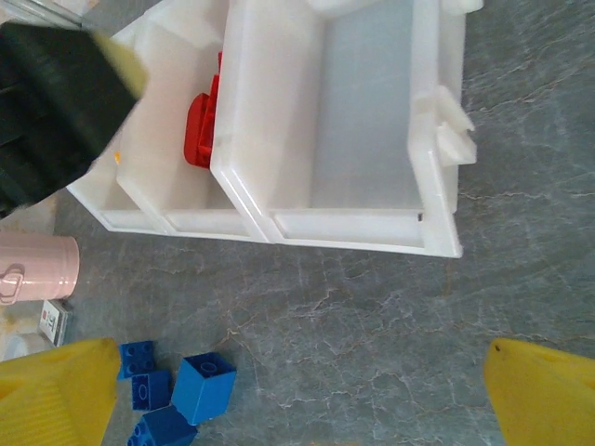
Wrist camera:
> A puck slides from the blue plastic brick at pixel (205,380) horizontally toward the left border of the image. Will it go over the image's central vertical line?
no
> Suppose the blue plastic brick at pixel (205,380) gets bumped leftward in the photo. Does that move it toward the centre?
no
